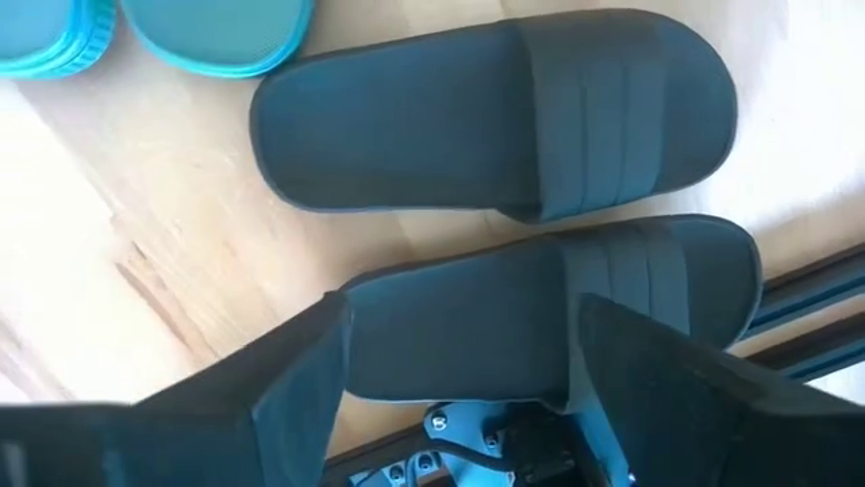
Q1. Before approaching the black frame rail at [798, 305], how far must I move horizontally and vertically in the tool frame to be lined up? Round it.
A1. 22 cm to the right / 8 cm down

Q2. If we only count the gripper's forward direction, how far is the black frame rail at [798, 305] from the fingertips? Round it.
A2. About 15 cm

